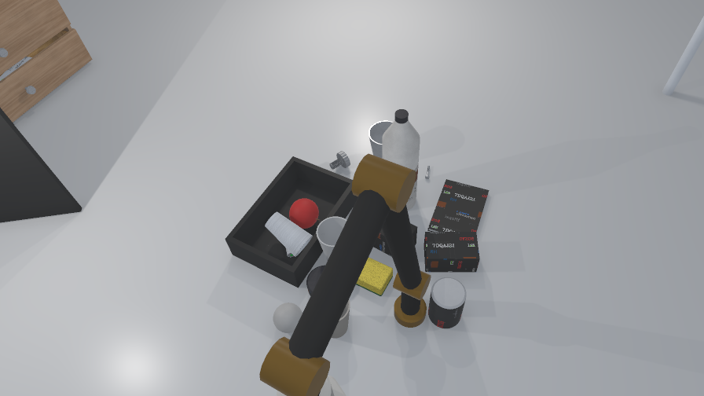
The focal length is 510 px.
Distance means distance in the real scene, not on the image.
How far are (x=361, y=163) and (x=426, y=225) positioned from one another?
729 mm

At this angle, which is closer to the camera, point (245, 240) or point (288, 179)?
point (245, 240)

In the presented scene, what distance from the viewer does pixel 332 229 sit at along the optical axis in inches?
48.15

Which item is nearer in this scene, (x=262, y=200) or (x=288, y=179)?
(x=262, y=200)

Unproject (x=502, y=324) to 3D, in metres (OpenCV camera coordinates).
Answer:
(0.336, 0.283, 1.129)

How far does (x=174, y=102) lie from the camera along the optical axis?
5.423 feet

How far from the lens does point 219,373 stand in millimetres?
1101

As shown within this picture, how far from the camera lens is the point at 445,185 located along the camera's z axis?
1362mm

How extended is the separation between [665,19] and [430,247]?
1304mm

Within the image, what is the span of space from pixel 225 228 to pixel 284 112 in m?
0.450

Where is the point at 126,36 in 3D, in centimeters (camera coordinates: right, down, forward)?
(-84.8, -60.6, 189.8)

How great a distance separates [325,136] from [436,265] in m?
0.550

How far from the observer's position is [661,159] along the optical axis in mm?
1388

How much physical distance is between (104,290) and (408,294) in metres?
0.756

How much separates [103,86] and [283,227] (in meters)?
0.963

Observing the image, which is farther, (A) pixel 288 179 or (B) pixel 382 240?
(A) pixel 288 179

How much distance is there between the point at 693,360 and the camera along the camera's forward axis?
3.468 feet

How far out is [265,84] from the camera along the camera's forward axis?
1.681 m

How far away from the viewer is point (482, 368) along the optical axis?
107.4 centimetres

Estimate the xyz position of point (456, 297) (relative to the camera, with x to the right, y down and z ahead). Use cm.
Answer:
(21.9, 20.8, 105.7)

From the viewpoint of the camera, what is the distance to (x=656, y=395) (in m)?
1.020
